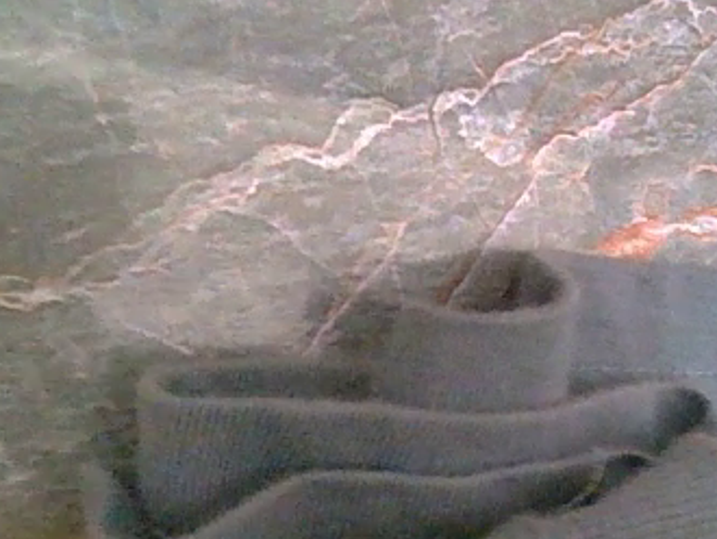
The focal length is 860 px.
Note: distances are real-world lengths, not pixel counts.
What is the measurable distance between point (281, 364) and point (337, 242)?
0.050ft

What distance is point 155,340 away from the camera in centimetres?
9.2

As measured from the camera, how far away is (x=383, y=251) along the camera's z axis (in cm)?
10.1

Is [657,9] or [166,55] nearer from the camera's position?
[166,55]

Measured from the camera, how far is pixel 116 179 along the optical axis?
0.090 meters

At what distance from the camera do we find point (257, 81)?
0.094 meters

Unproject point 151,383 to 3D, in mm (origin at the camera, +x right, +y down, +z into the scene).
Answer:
(-21, 12, 88)

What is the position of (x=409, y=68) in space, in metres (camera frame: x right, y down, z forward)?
(0.006, -0.023, 0.101)

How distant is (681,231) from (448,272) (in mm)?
38

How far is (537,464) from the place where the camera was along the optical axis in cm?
9.1

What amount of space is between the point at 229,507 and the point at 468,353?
0.029m

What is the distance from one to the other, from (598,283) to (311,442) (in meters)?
0.048

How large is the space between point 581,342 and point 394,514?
39 millimetres

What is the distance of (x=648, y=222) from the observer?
0.116 meters

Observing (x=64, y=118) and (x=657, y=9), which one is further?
(x=657, y=9)

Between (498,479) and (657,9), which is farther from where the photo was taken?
(657,9)

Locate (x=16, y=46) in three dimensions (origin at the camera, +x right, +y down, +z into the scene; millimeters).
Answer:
(-32, -21, 85)

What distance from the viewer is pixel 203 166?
0.093 metres

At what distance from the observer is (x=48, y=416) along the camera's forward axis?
0.089 meters

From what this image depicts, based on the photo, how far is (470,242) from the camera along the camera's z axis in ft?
0.347

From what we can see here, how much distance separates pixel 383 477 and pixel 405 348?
15mm
